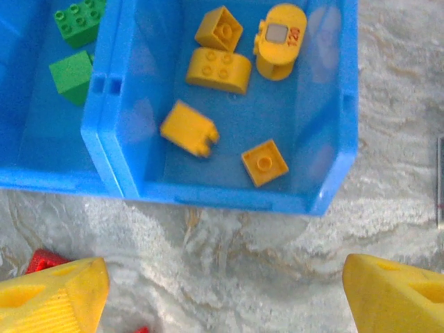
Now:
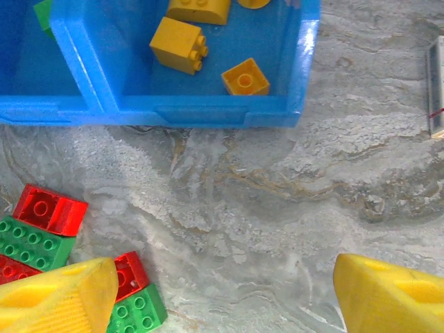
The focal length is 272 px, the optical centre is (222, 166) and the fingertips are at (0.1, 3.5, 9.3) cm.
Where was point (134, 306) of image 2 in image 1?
out of view
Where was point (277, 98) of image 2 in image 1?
[300, 198]
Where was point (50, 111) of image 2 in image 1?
[67, 188]
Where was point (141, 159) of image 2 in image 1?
[154, 229]
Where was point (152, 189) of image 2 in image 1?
[165, 261]
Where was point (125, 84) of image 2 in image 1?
[146, 169]
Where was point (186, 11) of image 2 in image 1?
[206, 81]
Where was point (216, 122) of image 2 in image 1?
[235, 208]
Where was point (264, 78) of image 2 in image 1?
[284, 162]
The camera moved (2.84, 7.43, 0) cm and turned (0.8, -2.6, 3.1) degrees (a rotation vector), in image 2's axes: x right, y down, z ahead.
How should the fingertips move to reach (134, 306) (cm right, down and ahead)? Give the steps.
In image 1: out of view, so can't triangulate
Depth by eye ≈ 21.9 cm
Right of the camera ≈ -7.2 cm
Down from the camera ≈ 11.4 cm
Offset = (right, down, depth) - fingertips = (-7.2, 11.4, 21.9) - (0.1, 3.5, 9.3) = (-7.3, 7.9, 12.6) cm
Would the fingertips close on that exact spot? no
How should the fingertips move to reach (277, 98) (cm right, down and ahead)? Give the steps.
In image 1: (300, 198)
Lens distortion: small
With the camera's turn undone = (300, 198) rotated by (-0.8, 2.6, -3.1) degrees = (315, 198)
Shift in y = 198 - 98 = 100 px
Pixels from centre = 198 - 166 = 32 px
Depth = (focal length × move down - pixels from centre × move ahead) / shift = (272 × 7.43 - 32 × 0) / 100 = (2020.96 - 0) / 100 = 2020.96 / 100 = 20.2 cm
Right of the camera = (x - centre x) × depth / focal length = (277 - 222) × 20.2 / 272 = 4.1 cm
Down from the camera = (y - centre y) × depth / focal length = (98 - 166) × 20.2 / 272 = -5.0 cm
Offset = (right, down, depth) - fingertips = (4.1, -5.0, 20.2) - (0.1, 3.5, 9.3) = (4.0, -8.5, 10.9) cm
Would the fingertips close on that exact spot? no
